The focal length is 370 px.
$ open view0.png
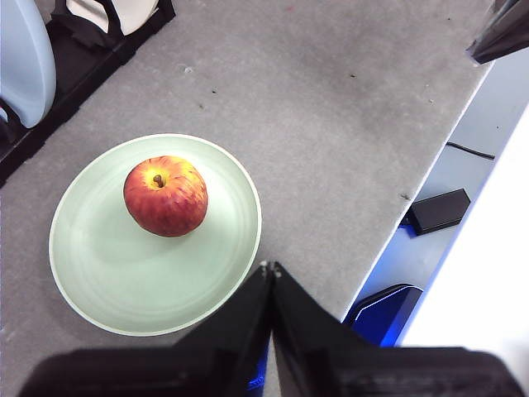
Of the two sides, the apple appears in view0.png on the left.
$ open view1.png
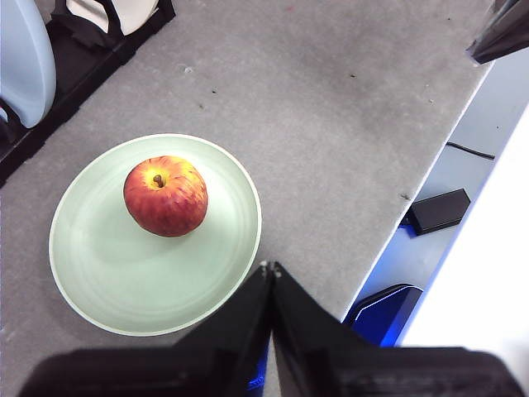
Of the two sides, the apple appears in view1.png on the left.
